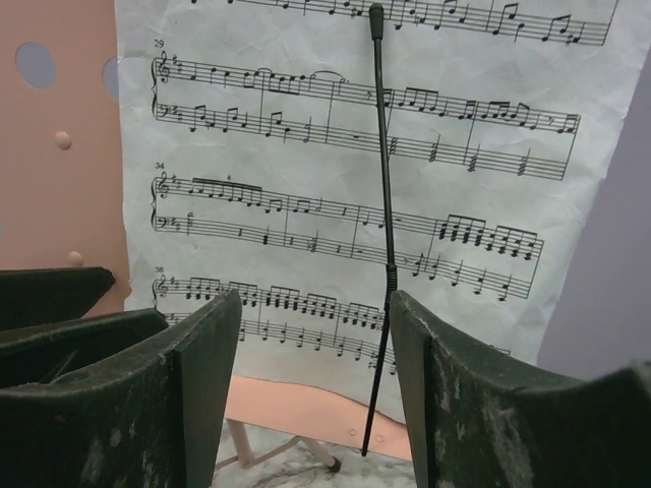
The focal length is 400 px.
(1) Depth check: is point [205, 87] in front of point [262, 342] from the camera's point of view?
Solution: yes
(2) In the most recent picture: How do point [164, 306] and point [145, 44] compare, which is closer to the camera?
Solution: point [145, 44]
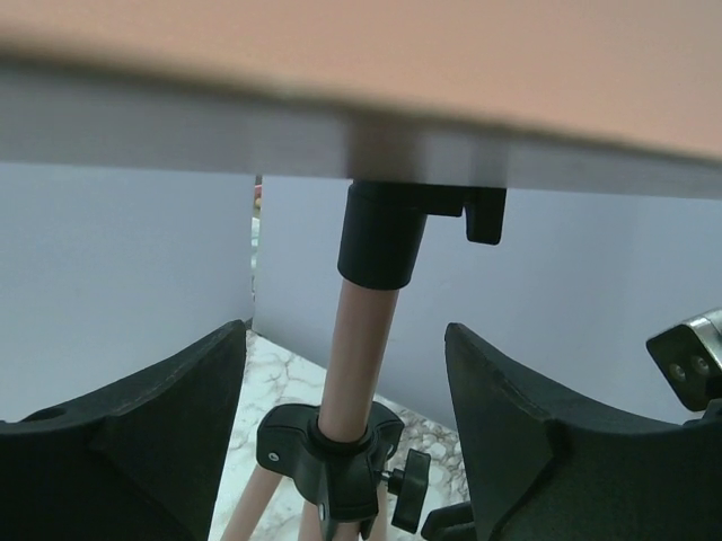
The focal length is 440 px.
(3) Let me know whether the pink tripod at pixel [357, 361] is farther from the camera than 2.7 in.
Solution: yes
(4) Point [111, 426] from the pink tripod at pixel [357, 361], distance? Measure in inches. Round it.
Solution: 4
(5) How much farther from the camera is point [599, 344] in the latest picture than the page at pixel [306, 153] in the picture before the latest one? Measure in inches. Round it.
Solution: 14
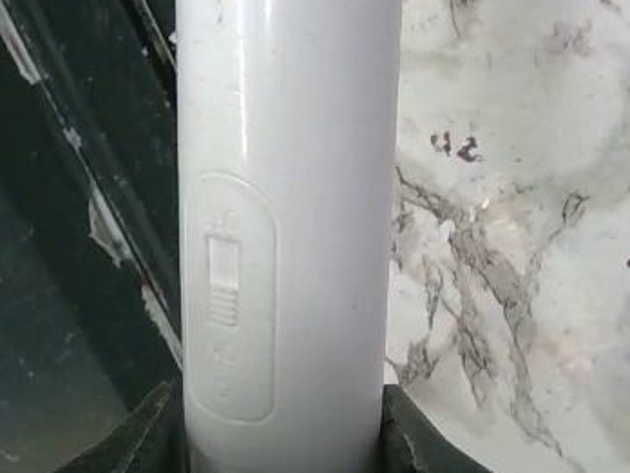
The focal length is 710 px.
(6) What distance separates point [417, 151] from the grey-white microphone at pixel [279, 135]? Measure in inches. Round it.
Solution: 7
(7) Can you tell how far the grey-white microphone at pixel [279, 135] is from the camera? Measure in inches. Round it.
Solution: 4
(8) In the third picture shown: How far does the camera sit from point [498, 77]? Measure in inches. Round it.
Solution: 11
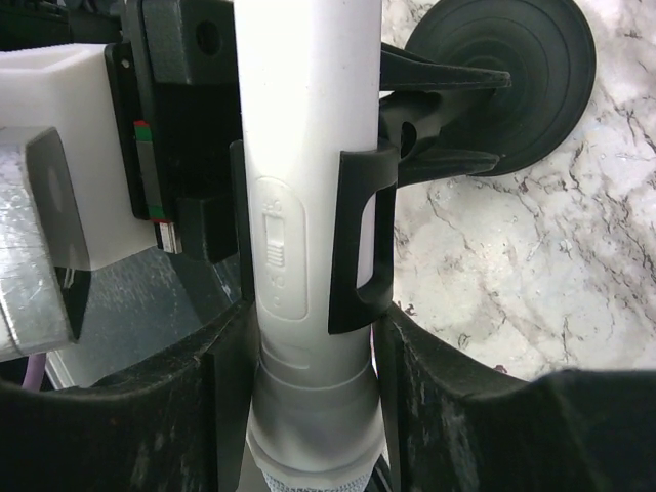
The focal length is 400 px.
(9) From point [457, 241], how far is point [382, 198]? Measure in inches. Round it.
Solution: 8
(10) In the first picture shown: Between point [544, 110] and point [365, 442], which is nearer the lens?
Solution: point [544, 110]
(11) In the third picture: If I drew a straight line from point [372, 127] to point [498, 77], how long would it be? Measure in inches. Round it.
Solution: 7
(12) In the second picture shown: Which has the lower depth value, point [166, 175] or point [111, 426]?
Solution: point [111, 426]
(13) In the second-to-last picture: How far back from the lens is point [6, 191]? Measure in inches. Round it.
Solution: 16
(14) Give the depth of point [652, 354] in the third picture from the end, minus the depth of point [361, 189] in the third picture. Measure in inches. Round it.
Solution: 5
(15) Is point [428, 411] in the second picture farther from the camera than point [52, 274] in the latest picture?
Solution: yes
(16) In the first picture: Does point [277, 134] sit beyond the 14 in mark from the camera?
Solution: no
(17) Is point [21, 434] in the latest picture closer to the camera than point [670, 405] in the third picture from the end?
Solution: yes
